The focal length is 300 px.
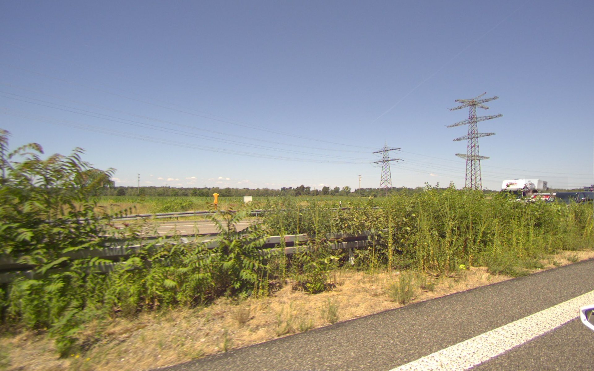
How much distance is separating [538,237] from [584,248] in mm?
1316

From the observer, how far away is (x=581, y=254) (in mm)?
7363

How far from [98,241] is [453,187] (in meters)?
6.98

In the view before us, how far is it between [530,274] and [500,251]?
0.73m

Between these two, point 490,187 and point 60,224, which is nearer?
point 60,224

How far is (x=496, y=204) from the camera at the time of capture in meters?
8.64

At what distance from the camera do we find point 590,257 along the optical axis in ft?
23.0

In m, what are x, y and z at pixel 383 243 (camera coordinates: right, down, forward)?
(1.67, 1.07, 6.02)

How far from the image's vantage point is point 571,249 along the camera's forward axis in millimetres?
7925

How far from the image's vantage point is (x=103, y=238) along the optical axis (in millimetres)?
3401

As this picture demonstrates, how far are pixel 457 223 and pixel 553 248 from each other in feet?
12.0

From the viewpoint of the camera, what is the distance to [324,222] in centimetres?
520

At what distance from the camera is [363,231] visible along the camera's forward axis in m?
5.81

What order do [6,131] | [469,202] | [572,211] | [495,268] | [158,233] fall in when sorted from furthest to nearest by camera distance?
[572,211] > [469,202] > [495,268] > [158,233] > [6,131]

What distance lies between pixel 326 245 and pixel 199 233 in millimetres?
2001

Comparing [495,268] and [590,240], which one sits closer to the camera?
[495,268]

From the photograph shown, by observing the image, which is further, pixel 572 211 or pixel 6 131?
pixel 572 211

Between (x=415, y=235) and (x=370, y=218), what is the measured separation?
91 centimetres

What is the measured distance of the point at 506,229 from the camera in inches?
304

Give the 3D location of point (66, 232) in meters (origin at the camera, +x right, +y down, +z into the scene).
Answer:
(-2.65, 0.49, 3.46)

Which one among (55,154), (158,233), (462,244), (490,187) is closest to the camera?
(55,154)

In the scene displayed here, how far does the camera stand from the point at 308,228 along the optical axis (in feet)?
17.0

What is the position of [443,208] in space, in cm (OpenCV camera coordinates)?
(279, 39, 590)
